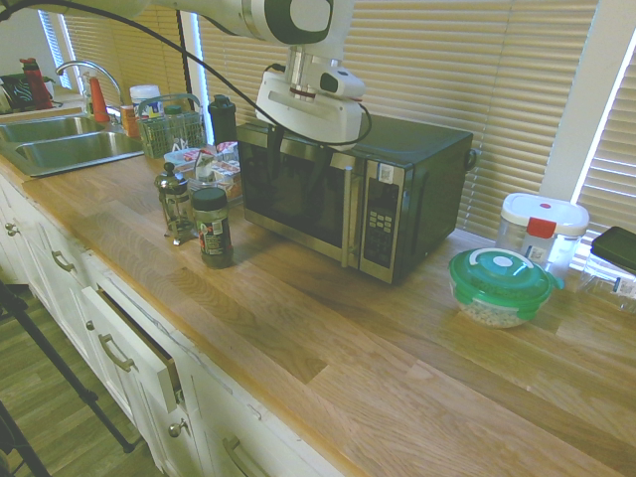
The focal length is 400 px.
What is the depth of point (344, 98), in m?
0.579
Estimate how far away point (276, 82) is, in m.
0.646
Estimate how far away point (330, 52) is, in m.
0.571
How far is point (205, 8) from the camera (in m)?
0.539
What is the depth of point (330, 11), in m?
0.521
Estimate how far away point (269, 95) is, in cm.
66.5
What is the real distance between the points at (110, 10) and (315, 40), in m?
0.257
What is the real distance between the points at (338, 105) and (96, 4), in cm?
31.6
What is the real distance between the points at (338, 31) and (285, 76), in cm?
10.0
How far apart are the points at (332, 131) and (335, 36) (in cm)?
13.1
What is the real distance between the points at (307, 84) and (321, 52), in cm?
4.8
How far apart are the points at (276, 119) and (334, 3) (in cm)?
19.7
